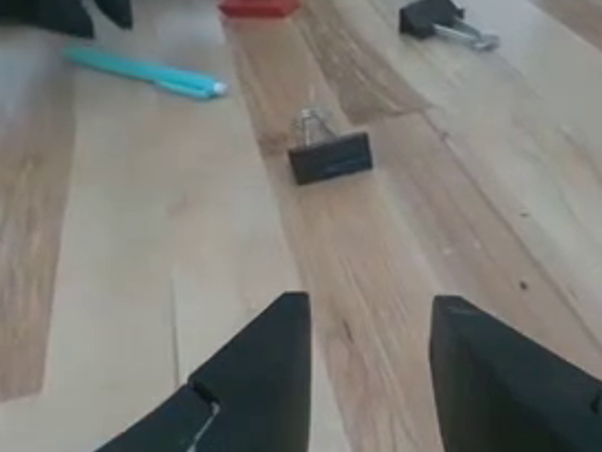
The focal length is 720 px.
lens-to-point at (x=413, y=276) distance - 0.243 meters
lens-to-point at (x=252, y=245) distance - 0.269 meters
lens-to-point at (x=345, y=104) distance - 0.345 meters
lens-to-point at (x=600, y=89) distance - 0.322 meters
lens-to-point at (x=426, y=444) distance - 0.192 meters
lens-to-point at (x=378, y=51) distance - 0.388 meters
